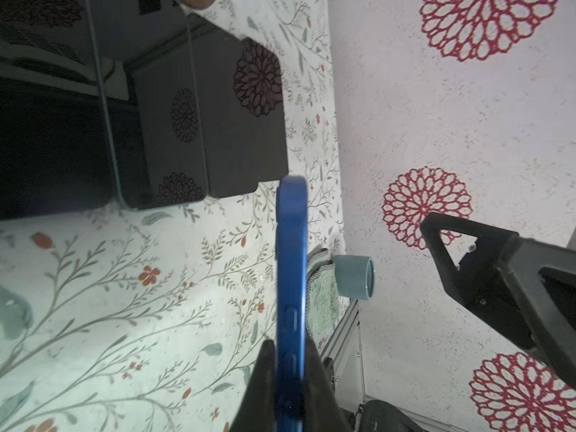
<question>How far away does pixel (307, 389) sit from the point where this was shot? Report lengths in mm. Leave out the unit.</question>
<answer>68</answer>
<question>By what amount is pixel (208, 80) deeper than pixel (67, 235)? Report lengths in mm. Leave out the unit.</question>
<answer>77</answer>
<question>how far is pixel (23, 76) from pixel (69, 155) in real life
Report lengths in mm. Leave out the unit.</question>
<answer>38</answer>
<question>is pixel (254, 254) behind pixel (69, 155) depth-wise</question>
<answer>yes</answer>
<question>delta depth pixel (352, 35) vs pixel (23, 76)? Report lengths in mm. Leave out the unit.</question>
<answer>416</answer>
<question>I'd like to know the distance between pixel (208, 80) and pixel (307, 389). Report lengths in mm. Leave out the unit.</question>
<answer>228</answer>
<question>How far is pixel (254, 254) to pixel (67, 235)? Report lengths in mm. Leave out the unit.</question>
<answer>168</answer>
